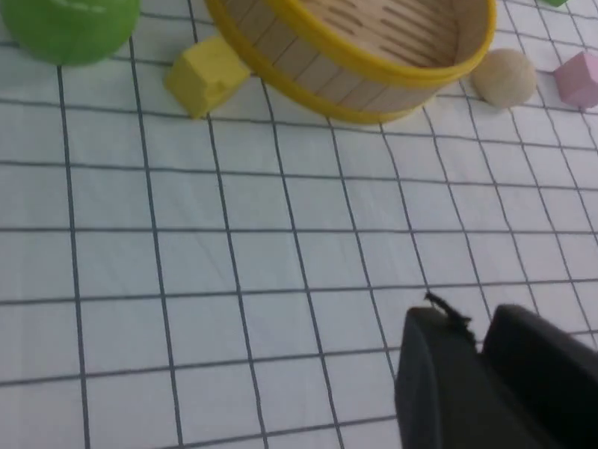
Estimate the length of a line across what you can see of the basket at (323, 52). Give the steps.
Physical span ≈ 20.8 cm
Edge pixels: (211, 17), (495, 17)
Apparent span = 495 - 211 = 284 px
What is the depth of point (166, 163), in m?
0.41
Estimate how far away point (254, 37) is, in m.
0.45
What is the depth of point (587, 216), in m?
0.56
